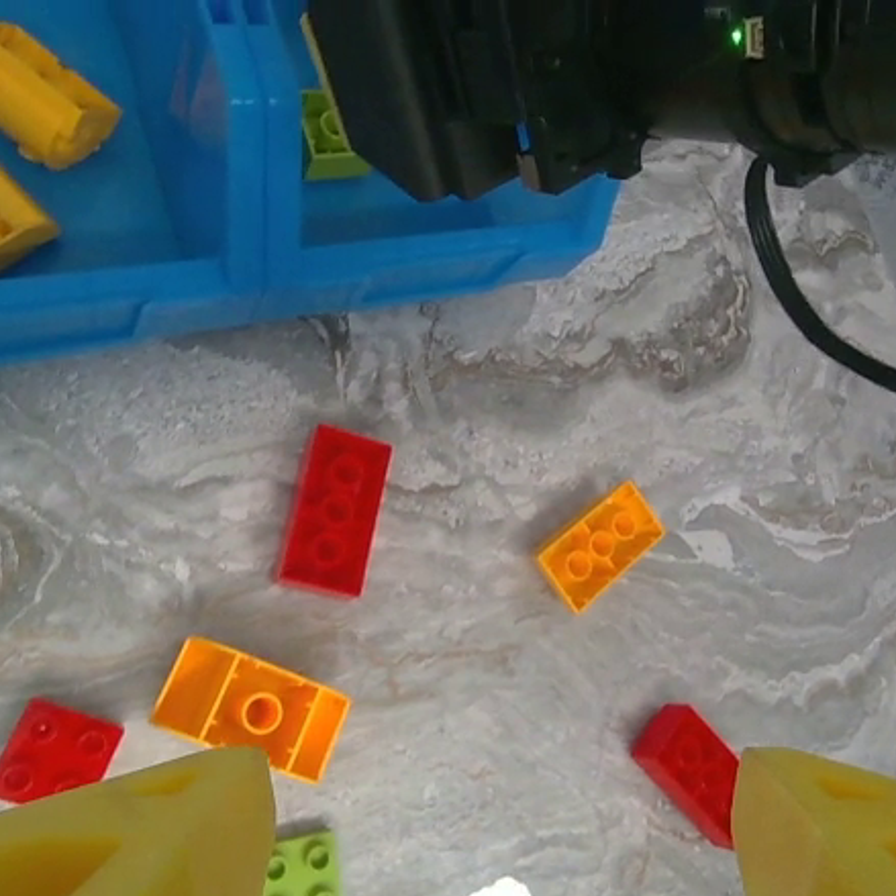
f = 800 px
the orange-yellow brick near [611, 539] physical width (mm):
32
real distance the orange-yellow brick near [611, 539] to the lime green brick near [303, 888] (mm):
190
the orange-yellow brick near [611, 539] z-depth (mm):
366
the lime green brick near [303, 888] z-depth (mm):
290
